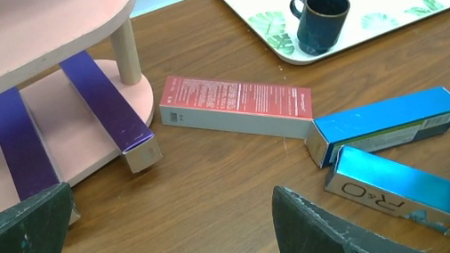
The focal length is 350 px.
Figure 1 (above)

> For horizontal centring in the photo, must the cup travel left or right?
left
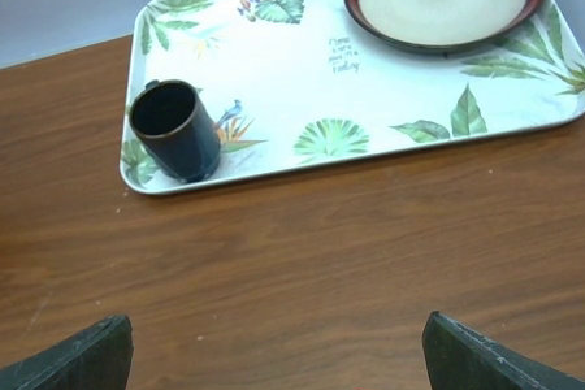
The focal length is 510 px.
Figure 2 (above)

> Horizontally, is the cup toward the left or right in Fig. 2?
left
